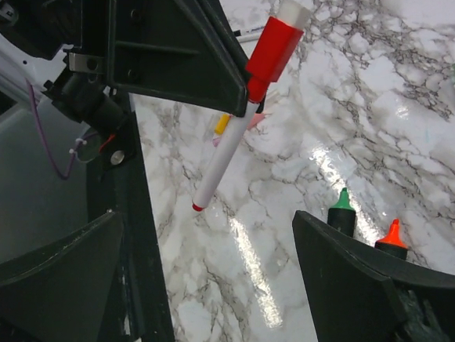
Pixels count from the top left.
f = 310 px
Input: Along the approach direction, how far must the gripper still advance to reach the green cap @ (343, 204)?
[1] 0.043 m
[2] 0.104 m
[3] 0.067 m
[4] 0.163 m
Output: 2
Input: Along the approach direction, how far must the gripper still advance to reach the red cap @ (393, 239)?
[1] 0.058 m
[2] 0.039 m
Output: 1
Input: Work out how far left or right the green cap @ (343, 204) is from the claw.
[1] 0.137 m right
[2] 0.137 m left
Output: 1
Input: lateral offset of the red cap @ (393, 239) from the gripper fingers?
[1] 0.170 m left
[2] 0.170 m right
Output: 2
